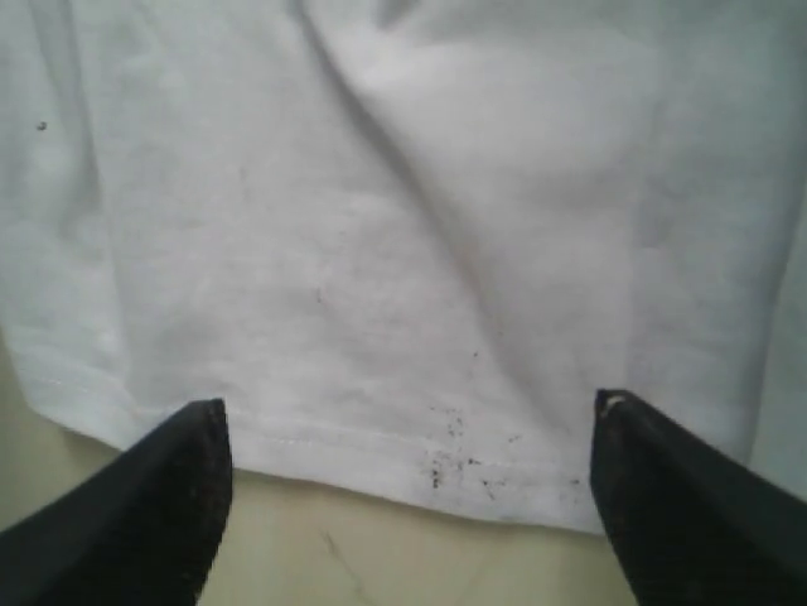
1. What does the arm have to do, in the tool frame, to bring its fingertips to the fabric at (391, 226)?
0.4cm to the left, 2.6cm up, 5.8cm forward
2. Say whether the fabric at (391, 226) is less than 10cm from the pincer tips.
yes
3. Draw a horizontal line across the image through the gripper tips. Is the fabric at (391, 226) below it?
no
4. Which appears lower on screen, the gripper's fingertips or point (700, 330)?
the gripper's fingertips
